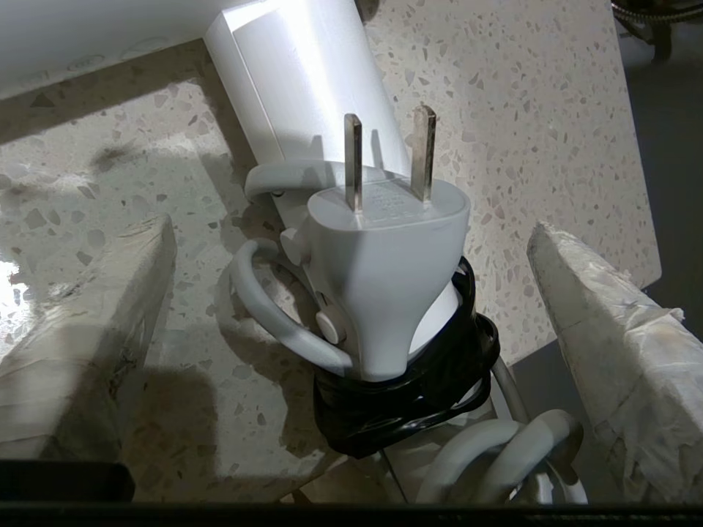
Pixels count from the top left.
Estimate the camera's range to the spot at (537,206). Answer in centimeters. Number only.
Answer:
23.2
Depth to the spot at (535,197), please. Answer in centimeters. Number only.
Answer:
23.1
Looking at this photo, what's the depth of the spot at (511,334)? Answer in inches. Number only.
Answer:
8.8
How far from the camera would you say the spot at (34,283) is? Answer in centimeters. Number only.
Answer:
12.9
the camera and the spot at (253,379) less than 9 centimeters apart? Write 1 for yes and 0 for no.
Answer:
0
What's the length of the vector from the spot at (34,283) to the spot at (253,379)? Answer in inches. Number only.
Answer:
3.0
